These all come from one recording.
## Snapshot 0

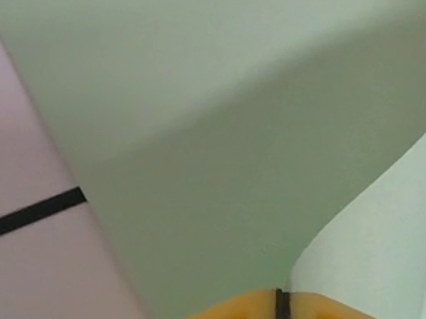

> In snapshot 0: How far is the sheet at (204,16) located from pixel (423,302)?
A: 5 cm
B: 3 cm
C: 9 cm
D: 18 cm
C
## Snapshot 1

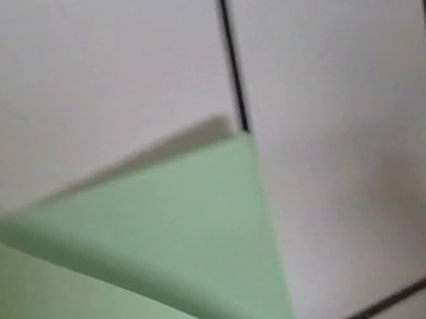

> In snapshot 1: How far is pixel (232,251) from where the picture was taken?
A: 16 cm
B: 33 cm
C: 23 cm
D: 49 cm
A
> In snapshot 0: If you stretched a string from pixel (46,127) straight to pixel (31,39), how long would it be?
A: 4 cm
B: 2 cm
B
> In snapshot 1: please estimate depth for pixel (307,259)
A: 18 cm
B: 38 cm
A
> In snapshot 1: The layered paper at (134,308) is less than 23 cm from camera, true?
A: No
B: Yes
B
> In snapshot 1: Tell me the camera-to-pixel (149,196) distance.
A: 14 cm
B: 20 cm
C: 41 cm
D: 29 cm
A
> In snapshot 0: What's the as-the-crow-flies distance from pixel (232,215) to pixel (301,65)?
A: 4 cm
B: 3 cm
A
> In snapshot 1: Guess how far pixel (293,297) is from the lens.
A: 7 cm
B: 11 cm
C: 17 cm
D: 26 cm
C
